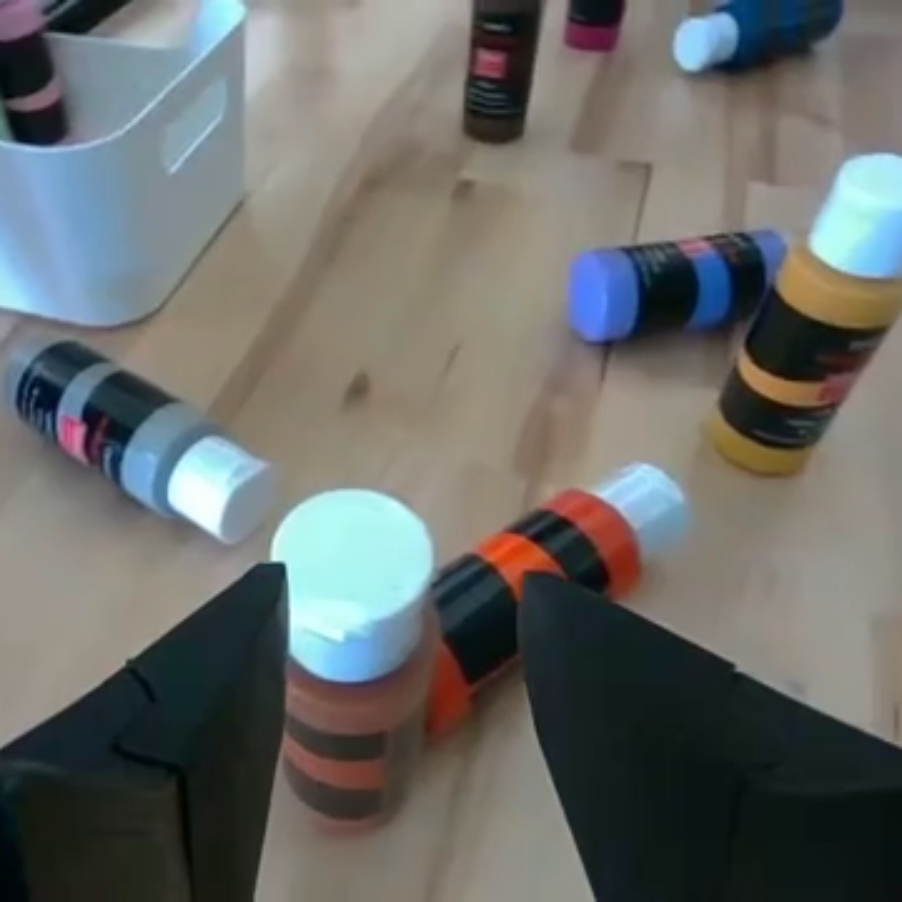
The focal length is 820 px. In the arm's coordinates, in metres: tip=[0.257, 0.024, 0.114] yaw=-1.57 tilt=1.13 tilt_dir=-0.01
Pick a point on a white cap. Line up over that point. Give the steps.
White cap: pixel (344, 657)
Going straight down, the gripper lands at: (364, 883)
Gap right in the picture ≈ -0.007 m
Gap up in the picture ≈ 0.008 m
Picture right, in the arm's axes = (cos(yaw), sin(yaw)) = (cos(-1.57), sin(-1.57)) = (0.001, -1.000)
Picture up, in the arm's axes = (-sin(yaw), cos(yaw)) = (1.000, 0.001)
Move = gap right × picture right + gap up × picture up = -0.007 × (0.001, -1.000) + 0.008 × (1.000, 0.001) = (0.008, 0.007) m
Target = tip + move = (0.257, 0.024) + (0.008, 0.007) = (0.265, 0.031) m
Distance to move = √(0.008² + 0.007²) = 0.011 m
Lined up before moving (within 0.02 m)? 0.011 < 0.02, so yes
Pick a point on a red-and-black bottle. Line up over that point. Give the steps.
Red-and-black bottle: pixel (482, 615)
Going straight down, the gripper lands at: (364, 883)
Gap right in the picture ≈ 0.029 m
Gap up in the picture ≈ 0.051 m
Picture right, in the arm's axes = (cos(yaw), sin(yaw)) = (cos(-1.57), sin(-1.57)) = (0.001, -1.000)
Picture up, in the arm's axes = (-sin(yaw), cos(yaw)) = (1.000, 0.001)
Move = gap right × picture right + gap up × picture up = 0.029 × (0.001, -1.000) + 0.051 × (1.000, 0.001) = (0.051, -0.029) m
Target = tip + move = (0.257, 0.024) + (0.051, -0.029) = (0.308, -0.005) m
Distance to move = √(0.051² + (-0.029)²) = 0.059 m
Lined up before moving (within 0.02 m)? 0.059 ≥ 0.02, so no
